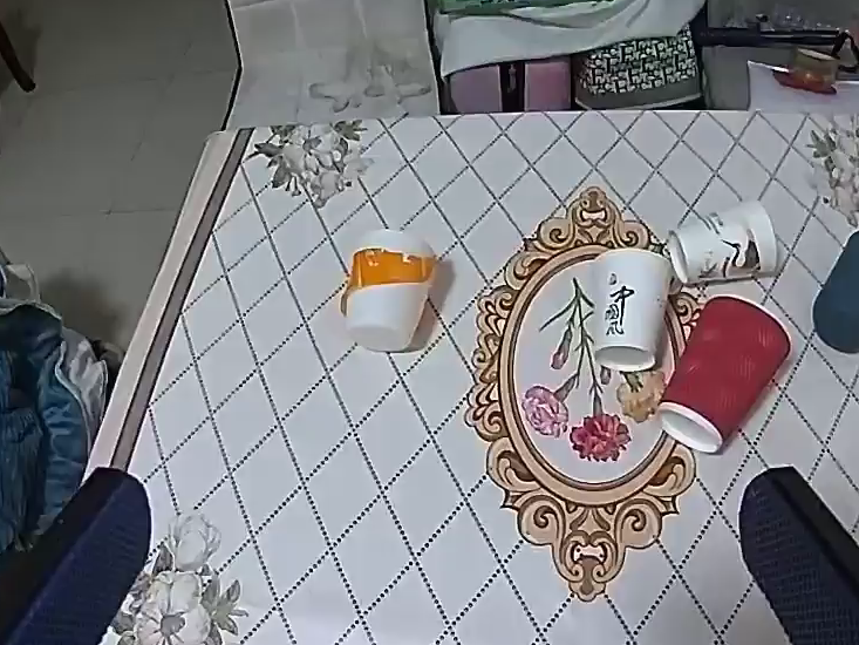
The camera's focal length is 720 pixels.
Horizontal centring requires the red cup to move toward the left.
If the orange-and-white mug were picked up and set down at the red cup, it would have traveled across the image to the right.
